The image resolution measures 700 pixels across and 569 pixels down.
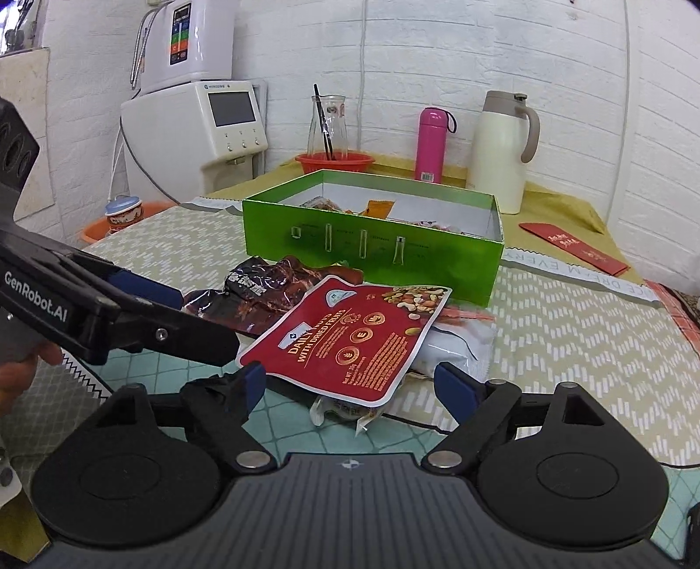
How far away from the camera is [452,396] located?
11.4 centimetres

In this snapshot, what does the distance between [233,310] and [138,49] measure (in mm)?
866

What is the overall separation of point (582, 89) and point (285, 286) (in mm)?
778

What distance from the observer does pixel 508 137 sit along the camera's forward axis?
1.814ft

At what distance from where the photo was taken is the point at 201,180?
2.453ft

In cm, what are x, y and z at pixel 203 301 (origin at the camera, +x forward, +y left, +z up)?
(26.8, 13.0, -1.5)

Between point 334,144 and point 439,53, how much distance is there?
0.35m

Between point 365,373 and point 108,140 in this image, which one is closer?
point 365,373

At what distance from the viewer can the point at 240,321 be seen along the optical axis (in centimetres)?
25.7

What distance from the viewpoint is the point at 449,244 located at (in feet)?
0.92

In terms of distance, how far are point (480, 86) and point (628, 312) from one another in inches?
23.28

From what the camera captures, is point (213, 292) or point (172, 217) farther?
point (172, 217)

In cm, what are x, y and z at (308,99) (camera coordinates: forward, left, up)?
(78.6, 11.5, 50.6)

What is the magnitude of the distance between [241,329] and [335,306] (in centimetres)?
7.9

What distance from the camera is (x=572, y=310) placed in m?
0.30

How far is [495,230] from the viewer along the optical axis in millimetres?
344

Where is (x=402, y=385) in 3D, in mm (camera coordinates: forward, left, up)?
(213, -35, -68)

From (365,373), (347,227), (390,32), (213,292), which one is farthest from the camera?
(390,32)

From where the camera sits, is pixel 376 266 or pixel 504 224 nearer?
pixel 376 266

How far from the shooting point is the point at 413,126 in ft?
2.38

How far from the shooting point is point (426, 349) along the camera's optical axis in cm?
20.8

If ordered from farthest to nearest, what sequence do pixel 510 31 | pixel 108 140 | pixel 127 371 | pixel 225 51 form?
pixel 108 140 > pixel 225 51 > pixel 510 31 > pixel 127 371

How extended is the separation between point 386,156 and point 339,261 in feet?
1.82
